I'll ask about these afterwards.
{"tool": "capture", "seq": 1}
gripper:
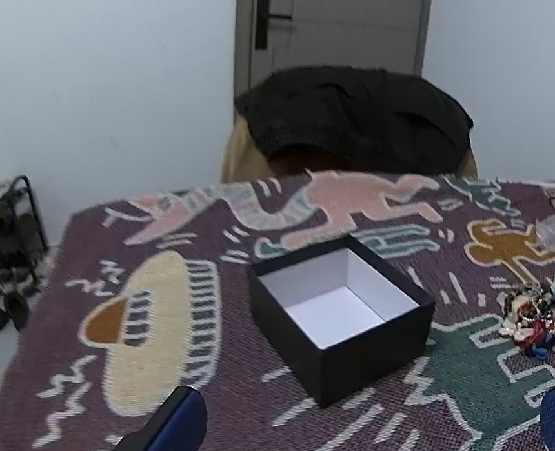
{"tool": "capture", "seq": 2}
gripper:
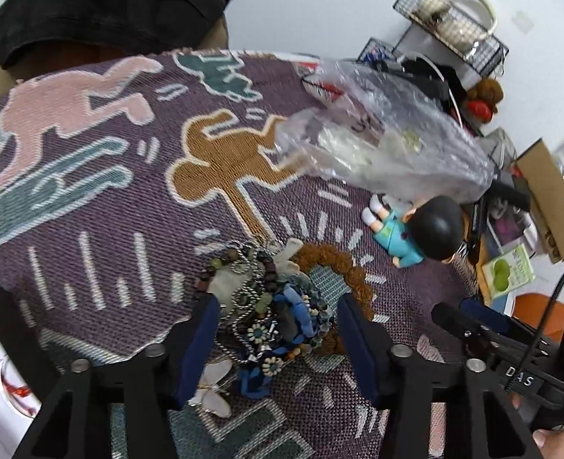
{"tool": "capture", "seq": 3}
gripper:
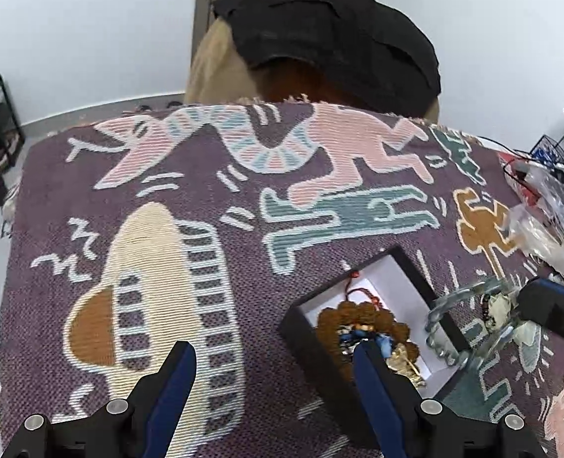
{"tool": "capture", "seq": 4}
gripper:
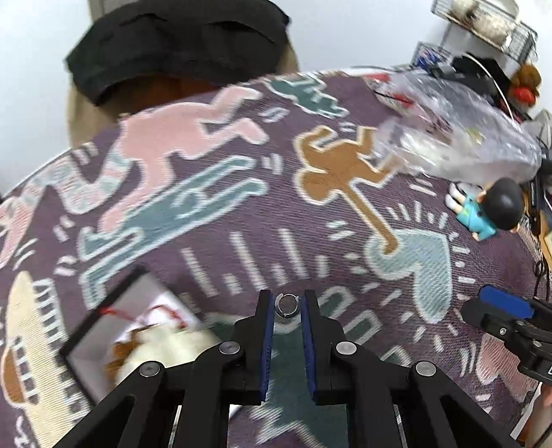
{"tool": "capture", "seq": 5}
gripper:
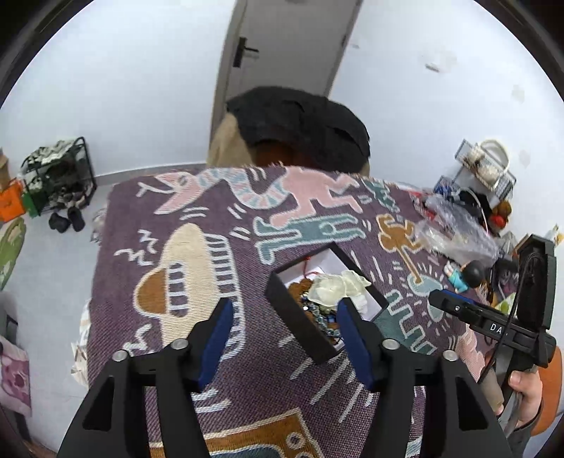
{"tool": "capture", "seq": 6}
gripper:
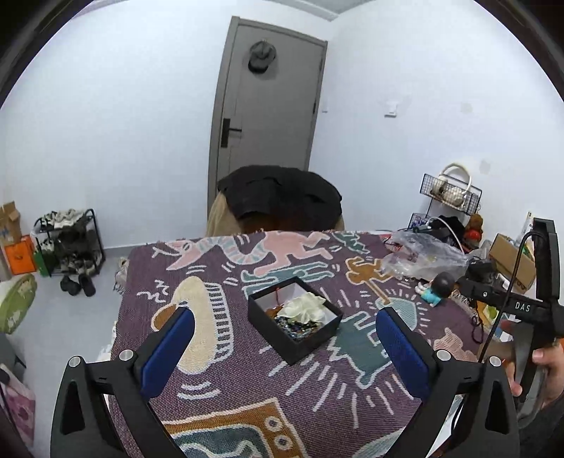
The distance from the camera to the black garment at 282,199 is 31.1 inches.
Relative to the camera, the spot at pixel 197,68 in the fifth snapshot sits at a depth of 38.5 inches.
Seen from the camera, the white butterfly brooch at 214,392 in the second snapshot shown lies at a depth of 5.7 inches.
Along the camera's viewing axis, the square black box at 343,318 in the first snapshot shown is 13.5 inches out.
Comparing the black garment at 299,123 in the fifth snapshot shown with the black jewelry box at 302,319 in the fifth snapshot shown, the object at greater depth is the black garment.
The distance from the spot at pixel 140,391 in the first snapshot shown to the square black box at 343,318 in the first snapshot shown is 7.3 inches.
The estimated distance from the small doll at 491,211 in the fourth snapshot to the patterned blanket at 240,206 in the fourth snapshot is 11.1 inches.
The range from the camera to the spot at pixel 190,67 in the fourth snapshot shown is 16.9 inches.
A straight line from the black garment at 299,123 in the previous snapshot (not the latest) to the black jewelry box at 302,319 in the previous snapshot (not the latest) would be 22.1 inches long.
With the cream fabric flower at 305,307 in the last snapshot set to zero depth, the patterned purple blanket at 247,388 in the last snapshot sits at -3.1 inches.
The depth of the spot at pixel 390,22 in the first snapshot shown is 64.1 inches.
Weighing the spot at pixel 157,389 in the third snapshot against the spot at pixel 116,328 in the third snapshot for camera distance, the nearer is the spot at pixel 157,389 in the third snapshot.
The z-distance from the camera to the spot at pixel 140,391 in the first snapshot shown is 11.1 inches.
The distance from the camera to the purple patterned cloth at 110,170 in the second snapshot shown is 7.7 inches.
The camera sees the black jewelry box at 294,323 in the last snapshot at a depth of 12.3 inches.
